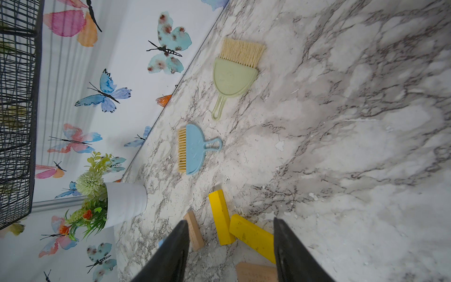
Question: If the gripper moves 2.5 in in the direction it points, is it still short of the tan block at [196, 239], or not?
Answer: Yes.

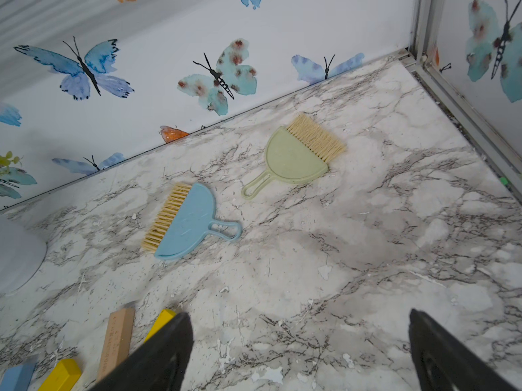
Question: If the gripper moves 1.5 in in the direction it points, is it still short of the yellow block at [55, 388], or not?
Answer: Yes.

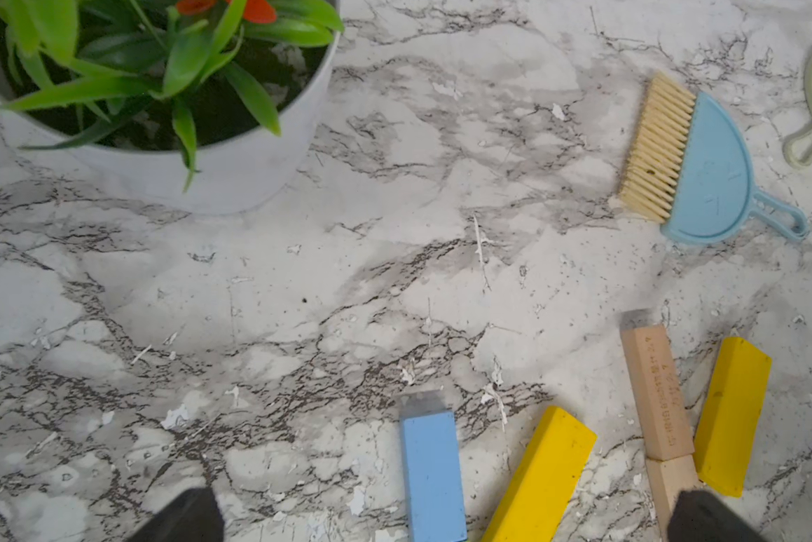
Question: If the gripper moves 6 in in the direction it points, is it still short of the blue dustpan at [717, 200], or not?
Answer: Yes.

